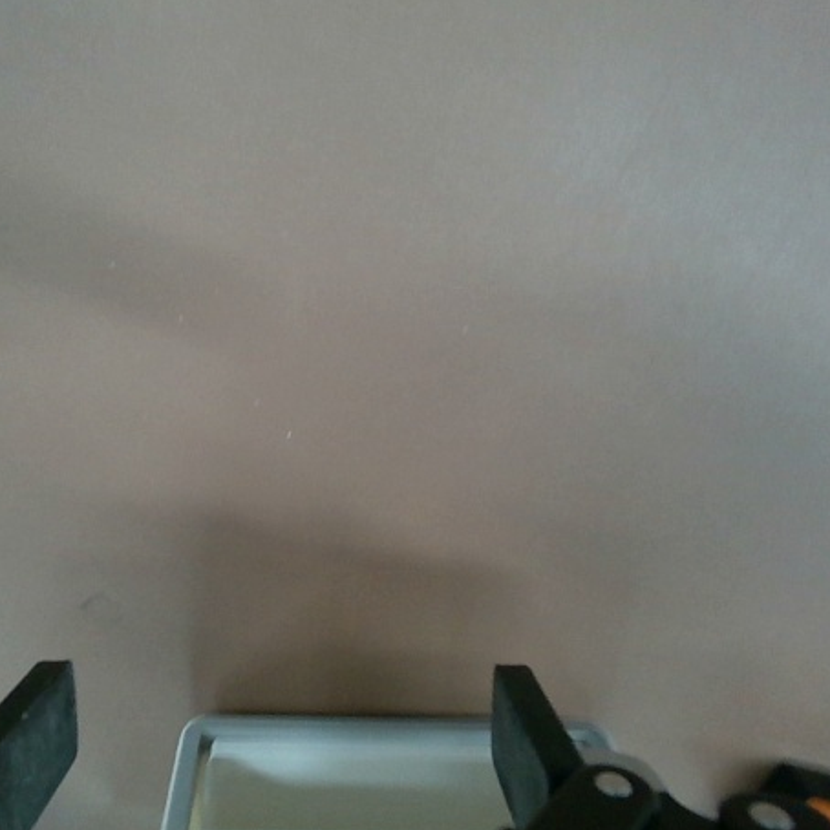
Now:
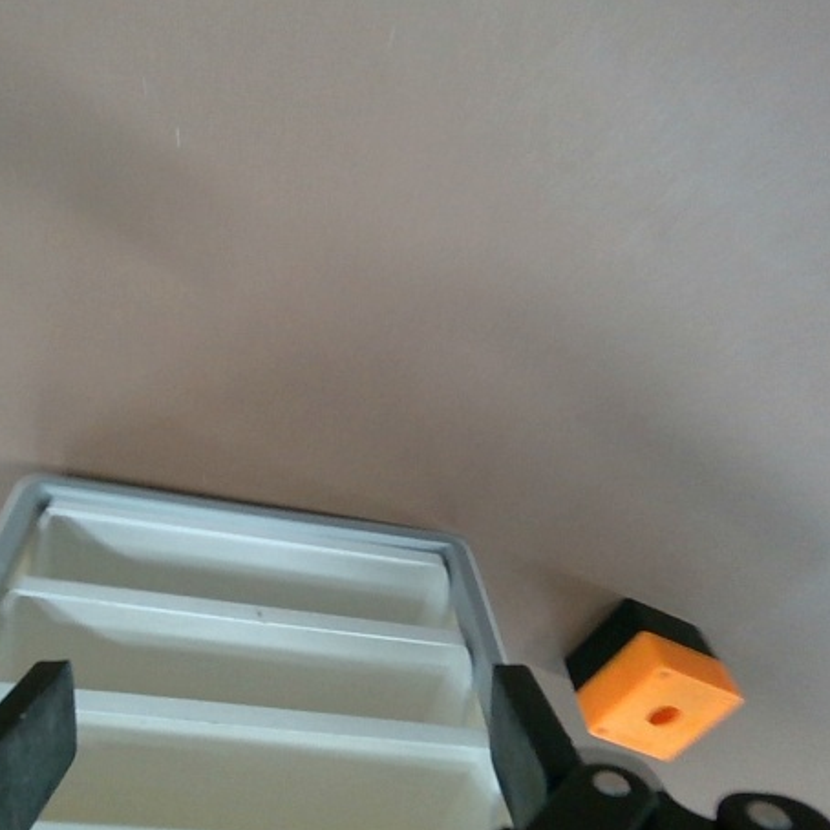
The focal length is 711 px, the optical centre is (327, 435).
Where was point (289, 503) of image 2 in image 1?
[427, 712]
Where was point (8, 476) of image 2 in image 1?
[169, 716]
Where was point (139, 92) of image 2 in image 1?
[255, 405]
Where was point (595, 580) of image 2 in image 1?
[744, 748]
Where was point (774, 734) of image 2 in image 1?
out of view
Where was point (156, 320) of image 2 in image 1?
[287, 577]
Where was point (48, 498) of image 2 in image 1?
[209, 739]
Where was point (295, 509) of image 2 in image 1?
[433, 716]
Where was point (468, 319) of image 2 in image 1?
[574, 537]
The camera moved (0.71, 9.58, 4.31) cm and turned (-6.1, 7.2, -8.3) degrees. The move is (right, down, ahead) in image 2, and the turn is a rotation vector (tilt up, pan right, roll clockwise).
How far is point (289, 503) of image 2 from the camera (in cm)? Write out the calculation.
Match in image 1: (427, 712)
Lens distortion: small
Without the rotation = (427, 712) rotated by (6.1, -7.2, 8.3) degrees = (301, 631)
Disparity in y = 631 − 503 = 128 px
Pixels from centre = 631 − 435 = 196 px
Depth = (focal length × move down − pixels from centre × move ahead) ÷ disparity = (711 × 9.58 − 196 × 4.31) ÷ 128 = (6811.38 − 844.76) ÷ 128 = 5966.62 ÷ 128 = 46.6 cm
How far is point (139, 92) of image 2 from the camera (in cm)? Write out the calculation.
Match in image 1: (255, 405)
Lens distortion: small
Without the rotation = (255, 405) rotated by (6.1, -7.2, 8.3) degrees = (173, 310)
Disparity in y = 310 − 92 = 218 px
Pixels from centre = 310 − 435 = -125 px
Depth = (focal length × move down − pixels from centre × move ahead) ÷ disparity = (711 × 9.58 − (-125) × 4.31) ÷ 218 = (6811.38 − (-538.75)) ÷ 218 = 7350.13 ÷ 218 = 33.7 cm
